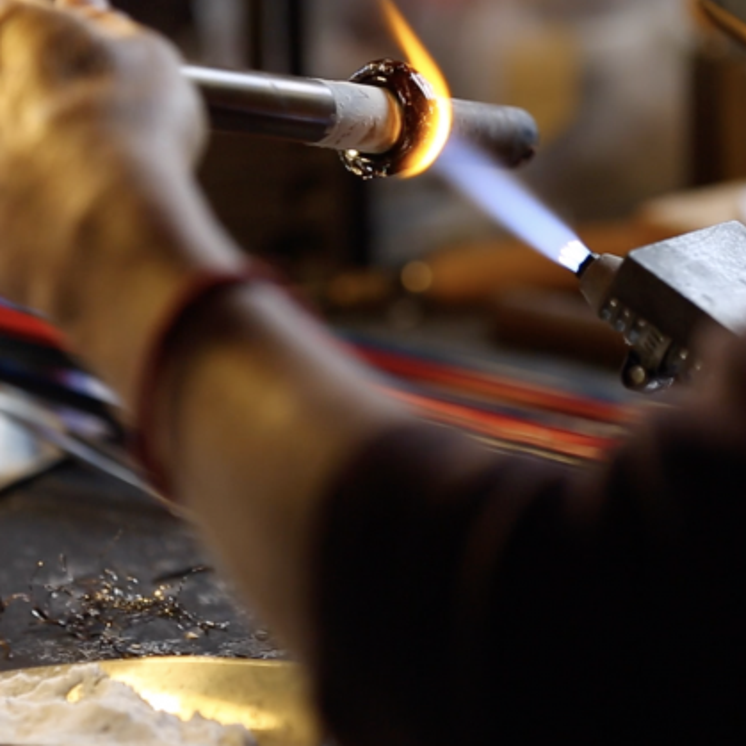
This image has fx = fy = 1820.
**Question:** Work out how far the red braided bracelet is from the camera's viewpoint. No need to be exact. Spell it out.
**Answer:** Twenty-two inches.

**Question:** Identify the one closer to the camera: the metal tool @ (358, 114) or pixel (22, 584).
**Answer:** The metal tool @ (358, 114).

**Question:** I need to know: is pixel (697, 467) nearer the camera than the torch head @ (682, 296) is? Yes or no?
**Answer:** Yes.

**Question:** Depth reading at pixel (353, 397)? No need to be exact. Spell it out.
**Answer:** Twenty-two inches.

**Question:** How far does pixel (182, 253) lie from the point of view of this shot? No need to be exact. Spell it out.
**Answer:** Twenty-two inches.

**Question:** I'd like to know the distance between the metal tool @ (358, 114) and the torch head @ (682, 296). No need to be exact. Spell it out.
**Answer:** Five inches.

